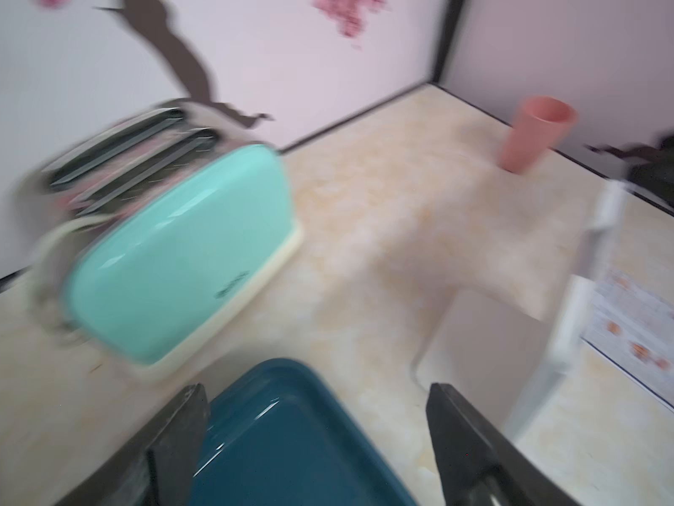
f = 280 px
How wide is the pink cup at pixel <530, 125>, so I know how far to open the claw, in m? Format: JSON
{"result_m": 0.069}
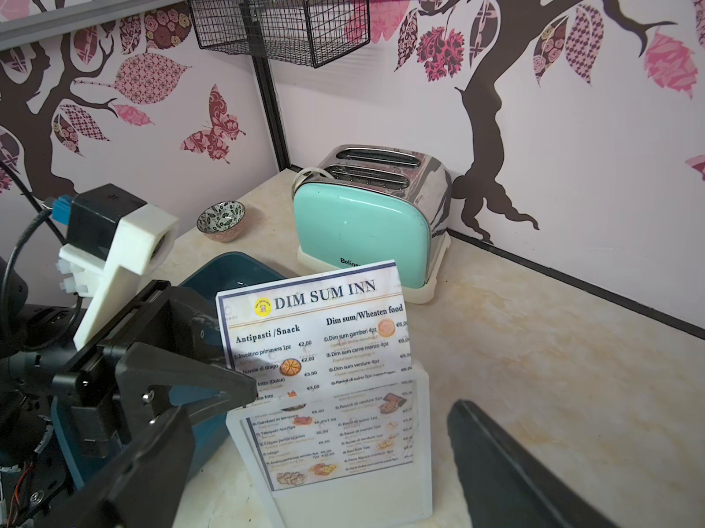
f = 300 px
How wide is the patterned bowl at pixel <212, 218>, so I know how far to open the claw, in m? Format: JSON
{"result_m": 0.110}
